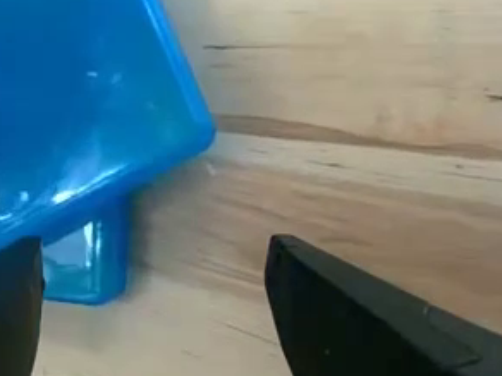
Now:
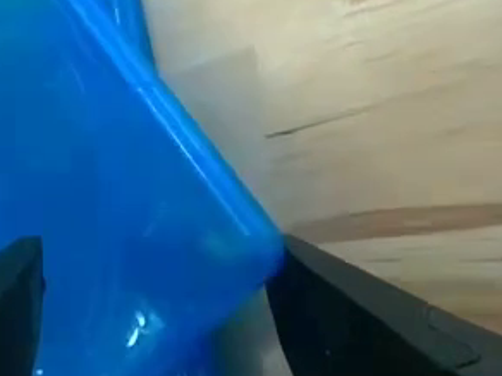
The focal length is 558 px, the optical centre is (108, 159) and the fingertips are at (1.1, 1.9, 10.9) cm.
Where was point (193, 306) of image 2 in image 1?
[134, 158]
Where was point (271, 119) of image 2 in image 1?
[211, 35]
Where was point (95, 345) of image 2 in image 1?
[48, 166]
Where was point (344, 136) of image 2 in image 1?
[258, 61]
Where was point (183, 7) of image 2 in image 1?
out of view
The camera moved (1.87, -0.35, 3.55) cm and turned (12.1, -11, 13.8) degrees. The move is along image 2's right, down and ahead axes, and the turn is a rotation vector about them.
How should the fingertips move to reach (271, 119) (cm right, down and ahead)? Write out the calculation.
Match in image 1: (211, 35)
Lens distortion: small
Corrected for the turn = (211, 35) rotated by (-12.1, 11, -13.8) degrees = (302, 117)
Parallax in x = 302 - 271 = 31 px
Pixels from centre = 302 - 108 = 194 px
Depth = (focal length * move right - pixels from centre * move ahead) / parallax = (558 * 1.87 - 194 * 3.55) / 31 = (1043.46 - 688.7) / 31 = 354.76 / 31 = 11.4 cm
Right of the camera = (x - centre x) * depth / focal length = (271 - 108) * 11.4 / 558 = 3.3 cm
Down from the camera = (y - centre y) * depth / focal length = (119 - 159) * 11.4 / 558 = -0.8 cm
Offset = (right, down, depth) - fingertips = (3.3, -0.8, 11.4) - (1.1, 1.9, 10.9) = (2.2, -2.7, 0.5) cm
Between the fingers? no
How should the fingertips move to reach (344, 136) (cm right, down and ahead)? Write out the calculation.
Match in image 1: (258, 61)
Lens distortion: small, but there's too little parallax to triangulate reliably
Depth by eye ≈ 10.9 cm
Right of the camera = (x - centre x) * depth / focal length = (344 - 108) * 10.9 / 558 = 4.6 cm
Down from the camera = (y - centre y) * depth / focal length = (136 - 159) * 10.9 / 558 = -0.4 cm
Offset = (right, down, depth) - fingertips = (4.6, -0.4, 10.9) - (1.1, 1.9, 10.9) = (3.5, -2.3, 0.0) cm
Between the fingers? no
